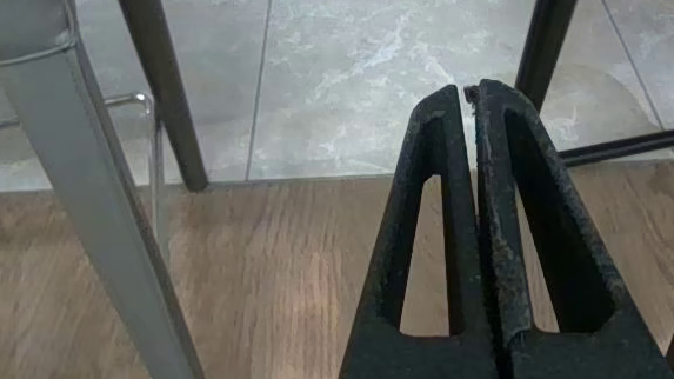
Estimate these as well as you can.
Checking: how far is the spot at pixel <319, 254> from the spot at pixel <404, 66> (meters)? 0.39 m.
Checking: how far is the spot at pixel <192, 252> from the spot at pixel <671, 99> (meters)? 0.72 m.
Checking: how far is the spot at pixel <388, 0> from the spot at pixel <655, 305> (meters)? 0.71 m.
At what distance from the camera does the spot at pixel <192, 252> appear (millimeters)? 967 mm.
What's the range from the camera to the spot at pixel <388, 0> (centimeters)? 131 cm.
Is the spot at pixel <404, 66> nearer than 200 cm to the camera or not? Yes.
